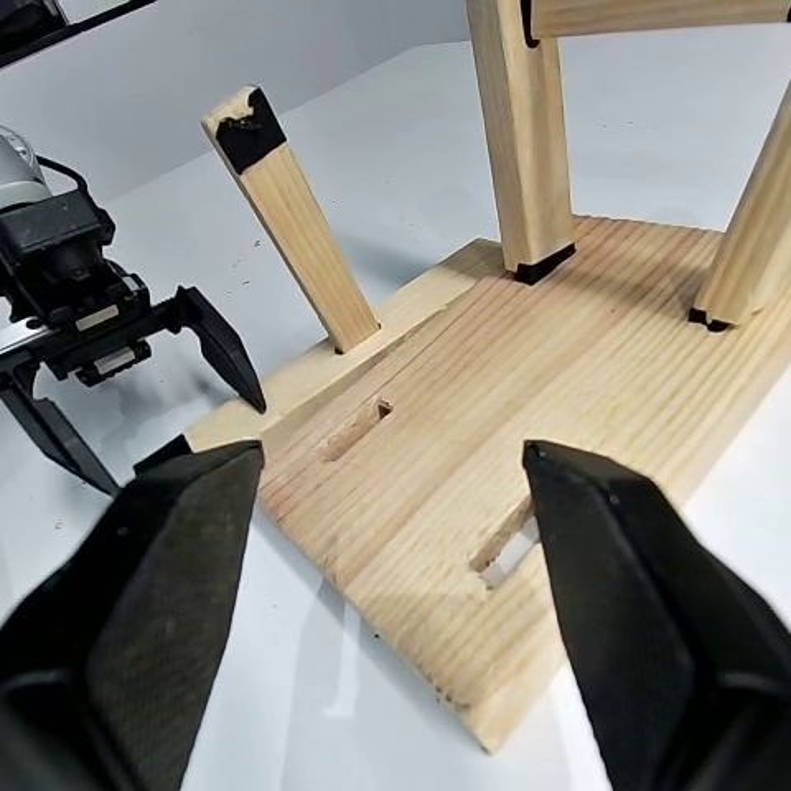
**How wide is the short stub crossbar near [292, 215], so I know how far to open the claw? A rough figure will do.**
1 inch

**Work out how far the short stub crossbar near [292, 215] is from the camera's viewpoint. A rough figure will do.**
9 inches

